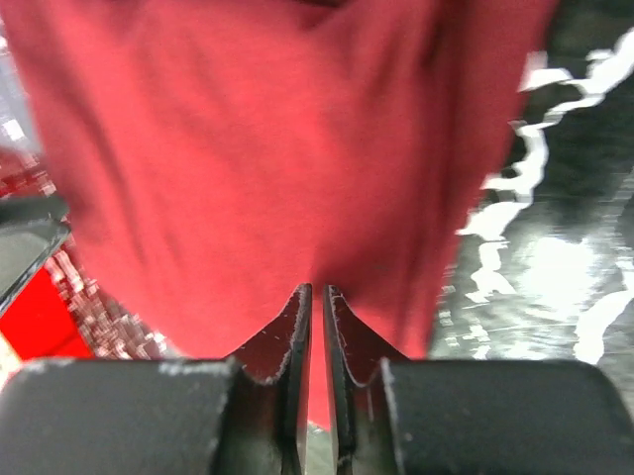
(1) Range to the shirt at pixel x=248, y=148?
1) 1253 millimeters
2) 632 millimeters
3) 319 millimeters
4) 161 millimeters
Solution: 4
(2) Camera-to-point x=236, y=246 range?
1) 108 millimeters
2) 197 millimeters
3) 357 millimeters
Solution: 2
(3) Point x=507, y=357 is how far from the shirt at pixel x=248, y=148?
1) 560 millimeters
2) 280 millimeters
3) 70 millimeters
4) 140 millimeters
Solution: 4
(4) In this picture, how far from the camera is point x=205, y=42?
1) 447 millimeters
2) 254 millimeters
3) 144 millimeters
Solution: 3
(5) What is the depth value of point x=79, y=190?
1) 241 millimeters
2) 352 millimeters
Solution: 1
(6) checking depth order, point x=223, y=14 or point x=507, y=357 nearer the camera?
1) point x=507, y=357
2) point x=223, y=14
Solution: 2
